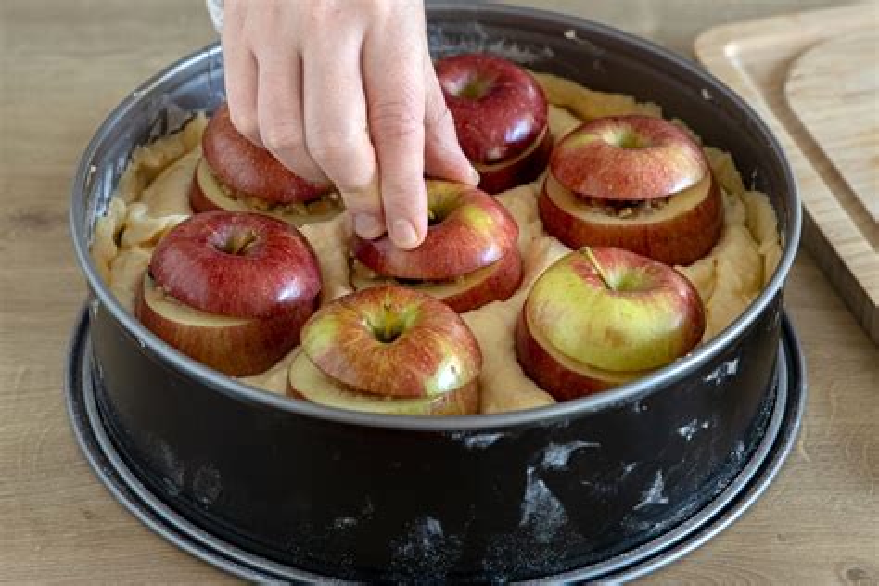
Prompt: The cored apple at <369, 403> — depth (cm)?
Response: 75.4

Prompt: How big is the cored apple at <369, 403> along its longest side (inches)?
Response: 2.7

